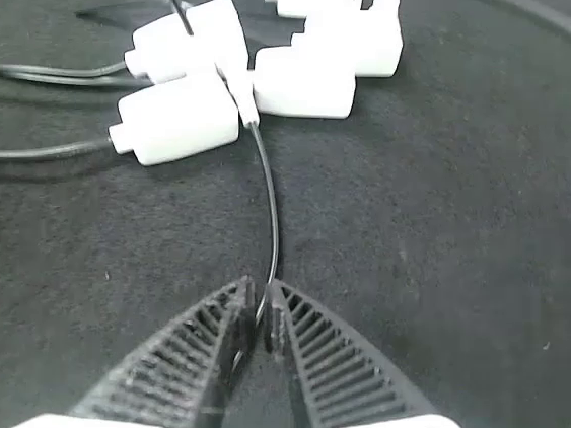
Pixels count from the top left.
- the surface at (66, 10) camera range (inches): 9.7
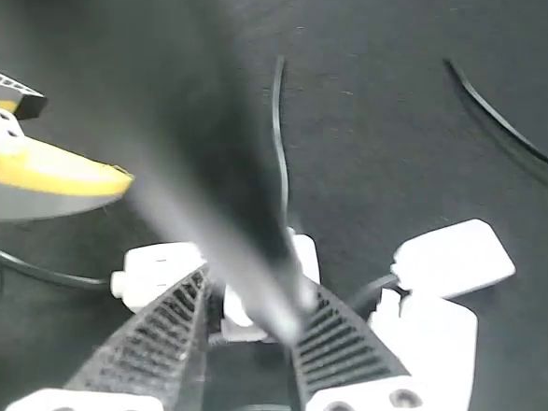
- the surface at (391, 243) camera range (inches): 8.9
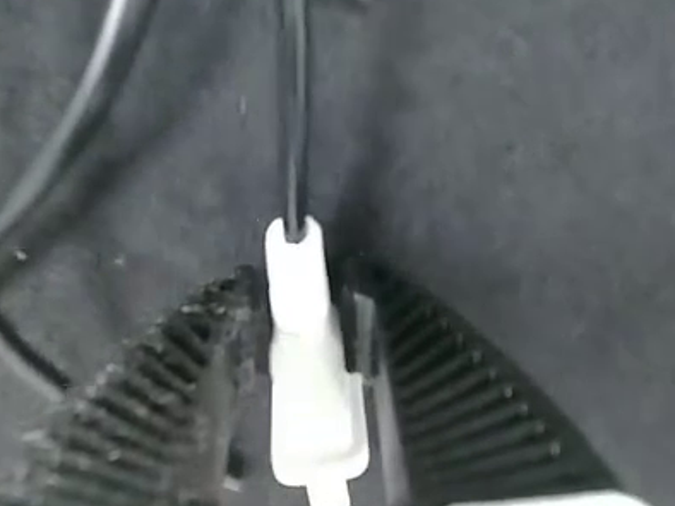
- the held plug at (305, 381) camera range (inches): 4.7
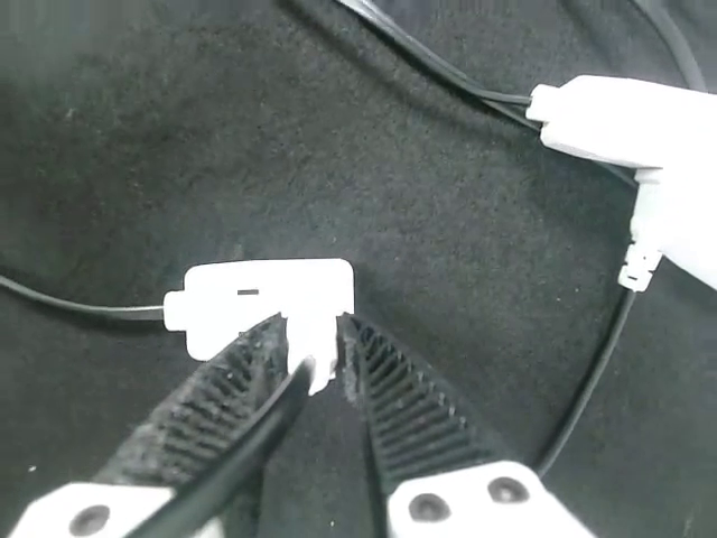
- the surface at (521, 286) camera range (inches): 6.8
